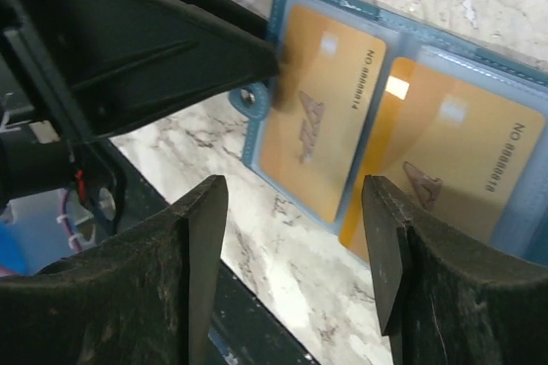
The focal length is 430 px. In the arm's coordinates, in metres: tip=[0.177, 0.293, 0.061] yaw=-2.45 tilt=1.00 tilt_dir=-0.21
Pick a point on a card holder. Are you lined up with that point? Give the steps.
Card holder: pixel (394, 102)
Where the gripper would land if it went straight down: (364, 163)
Error right in the picture ≈ 0.015 m
Error up in the picture ≈ 0.026 m
Picture right, in the arm's axes = (cos(yaw), sin(yaw)) = (cos(-2.45), sin(-2.45)) = (-0.770, -0.638)
Picture up, in the arm's axes = (-sin(yaw), cos(yaw)) = (0.638, -0.770)
Move = error right × picture right + error up × picture up = 0.015 × (-0.770, -0.638) + 0.026 × (0.638, -0.770) = (0.005, -0.030) m
New position = tip + move = (0.177, 0.293) + (0.005, -0.030) = (0.182, 0.263) m
Distance to move = √(0.005² + (-0.030)²) = 0.030 m
Lined up (within 0.02 m)? 0.030 ≥ 0.02, so no
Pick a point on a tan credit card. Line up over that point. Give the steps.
Tan credit card: pixel (331, 63)
Where the gripper would land if it went straight down: (364, 163)
Error right in the picture ≈ -0.017 m
Error up in the picture ≈ 0.040 m
Picture right, in the arm's axes = (cos(yaw), sin(yaw)) = (cos(-2.45), sin(-2.45)) = (-0.770, -0.638)
Picture up, in the arm's axes = (-sin(yaw), cos(yaw)) = (0.638, -0.770)
Move = error right × picture right + error up × picture up = -0.017 × (-0.770, -0.638) + 0.040 × (0.638, -0.770) = (0.039, -0.020) m
New position = tip + move = (0.177, 0.293) + (0.039, -0.020) = (0.216, 0.273) m
Distance to move = √(0.039² + (-0.020)²) = 0.044 m
Lined up already (within 0.02 m)? 0.044 ≥ 0.02, so no
